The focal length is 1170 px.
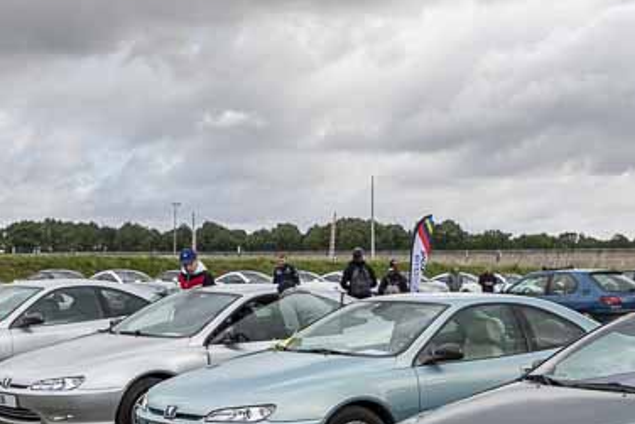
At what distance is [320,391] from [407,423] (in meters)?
1.67

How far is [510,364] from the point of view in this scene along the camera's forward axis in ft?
28.6

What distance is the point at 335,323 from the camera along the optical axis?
9.35m

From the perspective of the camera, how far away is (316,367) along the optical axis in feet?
27.3

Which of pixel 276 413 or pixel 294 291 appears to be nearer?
pixel 276 413

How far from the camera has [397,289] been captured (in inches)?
820

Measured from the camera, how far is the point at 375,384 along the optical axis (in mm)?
8132

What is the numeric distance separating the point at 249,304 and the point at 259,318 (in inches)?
9.1

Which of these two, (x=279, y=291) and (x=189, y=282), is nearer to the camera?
(x=279, y=291)

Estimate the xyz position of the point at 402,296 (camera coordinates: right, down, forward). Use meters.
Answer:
(0.68, 0.68, 9.33)

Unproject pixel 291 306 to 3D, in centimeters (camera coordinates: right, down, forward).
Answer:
(-24, 89, 1091)

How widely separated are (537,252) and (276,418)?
70.7 m

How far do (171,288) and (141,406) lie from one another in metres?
5.78

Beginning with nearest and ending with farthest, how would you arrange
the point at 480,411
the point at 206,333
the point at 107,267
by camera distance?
the point at 480,411 < the point at 206,333 < the point at 107,267

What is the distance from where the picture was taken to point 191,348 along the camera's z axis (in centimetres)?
1047

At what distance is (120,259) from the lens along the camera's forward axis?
173 ft

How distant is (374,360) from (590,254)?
6667 centimetres

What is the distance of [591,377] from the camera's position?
6559 mm

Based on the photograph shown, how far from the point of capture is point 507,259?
75.5m

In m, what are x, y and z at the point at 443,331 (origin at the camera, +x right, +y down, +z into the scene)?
(0.93, 0.89, 8.62)

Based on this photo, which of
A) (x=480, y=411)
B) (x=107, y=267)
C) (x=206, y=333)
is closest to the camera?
(x=480, y=411)

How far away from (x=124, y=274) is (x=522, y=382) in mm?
35332

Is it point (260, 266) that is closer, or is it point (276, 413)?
point (276, 413)
